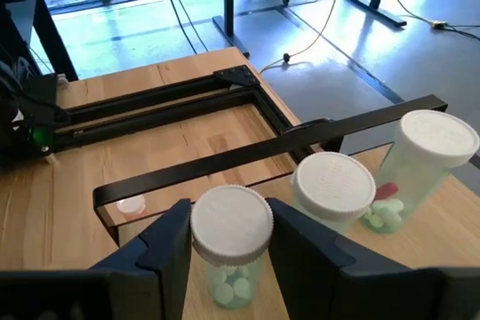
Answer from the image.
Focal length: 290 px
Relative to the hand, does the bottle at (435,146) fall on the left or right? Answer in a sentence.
For alignment with the bottle at (435,146), the direction of travel is right.
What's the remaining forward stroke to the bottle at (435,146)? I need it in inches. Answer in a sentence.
The along-axis distance from the fingertips to the bottle at (435,146) works out to 0.2 in.
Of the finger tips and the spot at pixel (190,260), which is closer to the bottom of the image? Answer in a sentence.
The spot at pixel (190,260) is closer to the bottom edge than the finger tips.
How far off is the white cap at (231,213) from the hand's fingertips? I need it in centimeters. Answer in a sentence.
The distance from the fingertips to the white cap at (231,213) is 1.6 cm.
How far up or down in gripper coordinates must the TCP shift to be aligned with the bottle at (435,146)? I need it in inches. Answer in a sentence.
The up/down offset of the bottle at (435,146) from the tool axis, in gripper coordinates, is 0.9 in up.
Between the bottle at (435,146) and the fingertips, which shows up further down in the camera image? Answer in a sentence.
The fingertips are further down in the camera image.
